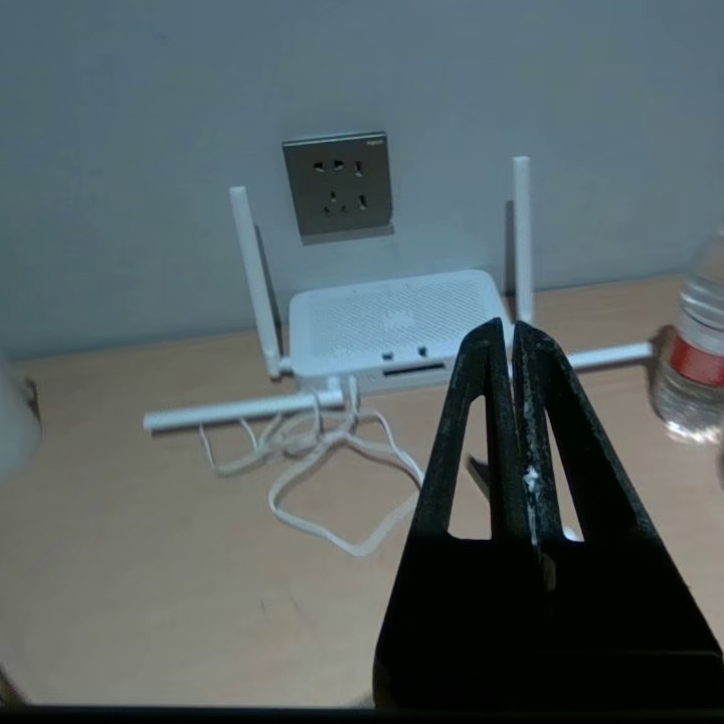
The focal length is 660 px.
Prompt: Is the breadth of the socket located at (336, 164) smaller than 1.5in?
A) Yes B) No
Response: B) No

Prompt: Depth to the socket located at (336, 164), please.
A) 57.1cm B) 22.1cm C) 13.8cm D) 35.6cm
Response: A) 57.1cm

